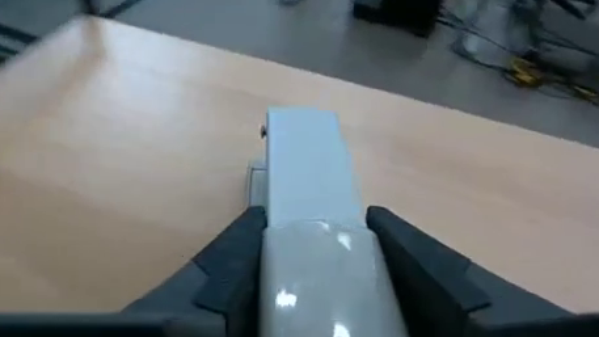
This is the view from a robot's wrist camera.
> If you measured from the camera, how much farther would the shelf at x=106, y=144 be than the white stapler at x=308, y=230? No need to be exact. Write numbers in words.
Eight centimetres
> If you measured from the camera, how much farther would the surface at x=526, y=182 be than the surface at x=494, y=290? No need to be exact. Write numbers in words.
Twelve centimetres
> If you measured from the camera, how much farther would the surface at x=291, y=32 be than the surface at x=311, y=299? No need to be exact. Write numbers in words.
Two hundred twelve centimetres
